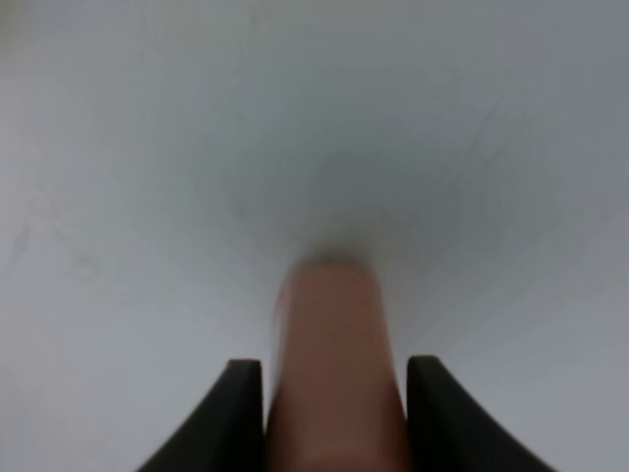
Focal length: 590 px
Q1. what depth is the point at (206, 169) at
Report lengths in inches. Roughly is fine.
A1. 6 in.

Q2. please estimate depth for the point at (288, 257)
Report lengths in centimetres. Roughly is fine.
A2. 17 cm.

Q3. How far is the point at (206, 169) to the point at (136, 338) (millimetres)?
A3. 56 mm.

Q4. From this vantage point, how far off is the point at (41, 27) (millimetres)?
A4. 152 mm.

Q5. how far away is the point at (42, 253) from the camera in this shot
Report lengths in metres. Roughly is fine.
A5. 0.17 m.

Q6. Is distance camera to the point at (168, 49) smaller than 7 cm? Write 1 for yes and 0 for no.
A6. 0

